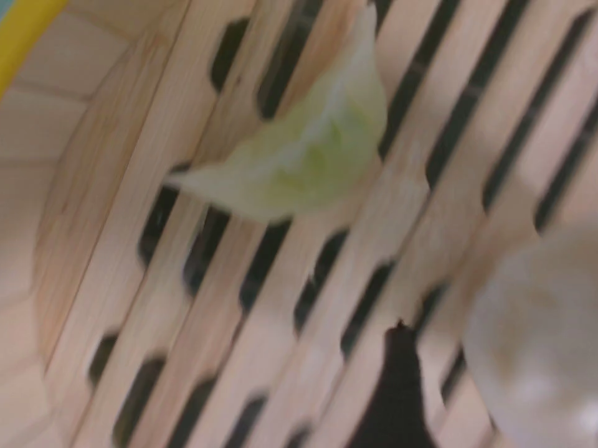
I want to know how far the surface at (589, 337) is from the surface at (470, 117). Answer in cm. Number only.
5.7

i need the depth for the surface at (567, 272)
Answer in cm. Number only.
12.7

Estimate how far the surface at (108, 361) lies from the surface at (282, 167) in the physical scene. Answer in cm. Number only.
6.9

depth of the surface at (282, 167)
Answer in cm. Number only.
13.3

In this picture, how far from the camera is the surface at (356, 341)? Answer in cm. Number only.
14.0

